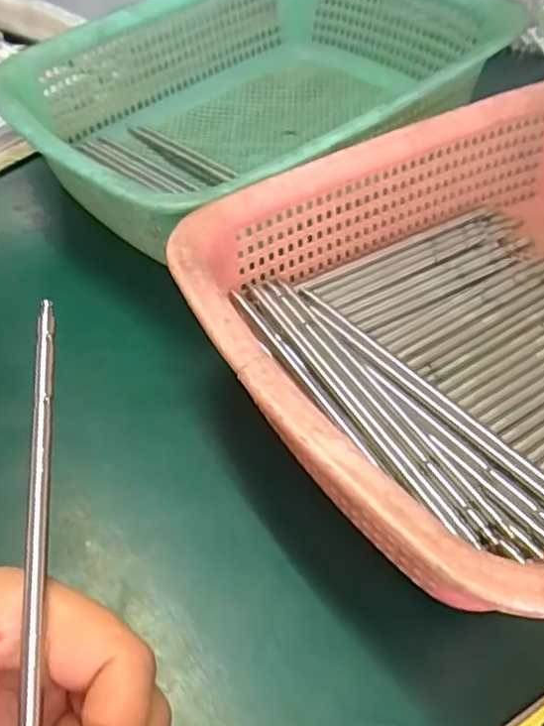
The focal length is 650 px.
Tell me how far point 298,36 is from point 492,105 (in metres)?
0.22

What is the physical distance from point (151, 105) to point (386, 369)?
308mm

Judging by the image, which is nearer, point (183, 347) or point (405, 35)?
point (183, 347)

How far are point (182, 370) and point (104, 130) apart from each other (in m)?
0.24

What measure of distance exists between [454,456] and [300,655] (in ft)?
0.32

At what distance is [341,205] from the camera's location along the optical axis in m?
0.34

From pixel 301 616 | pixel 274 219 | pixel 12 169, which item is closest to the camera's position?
pixel 301 616

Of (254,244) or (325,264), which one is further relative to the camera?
(325,264)

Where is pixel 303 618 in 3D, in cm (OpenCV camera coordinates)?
(1.1, 9.8, 25.0)

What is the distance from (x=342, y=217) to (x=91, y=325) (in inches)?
5.92

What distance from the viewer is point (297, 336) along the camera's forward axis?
0.30 m

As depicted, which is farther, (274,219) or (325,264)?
(325,264)

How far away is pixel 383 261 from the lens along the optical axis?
361mm

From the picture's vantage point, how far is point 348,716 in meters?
0.23

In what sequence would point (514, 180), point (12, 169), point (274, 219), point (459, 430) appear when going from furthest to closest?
point (12, 169) > point (514, 180) > point (274, 219) > point (459, 430)

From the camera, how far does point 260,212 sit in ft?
1.03

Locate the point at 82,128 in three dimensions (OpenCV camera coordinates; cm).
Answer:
(-13.9, -17.0, 46.7)

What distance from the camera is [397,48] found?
1.618ft

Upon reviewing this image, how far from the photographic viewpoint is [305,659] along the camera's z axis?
0.24 metres

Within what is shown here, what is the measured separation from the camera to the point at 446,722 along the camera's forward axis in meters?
0.23

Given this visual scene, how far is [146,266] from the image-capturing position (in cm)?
38.4

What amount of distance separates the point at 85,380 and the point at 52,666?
19.4cm

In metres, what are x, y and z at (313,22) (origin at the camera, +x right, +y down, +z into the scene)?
(0.030, -0.265, 0.522)
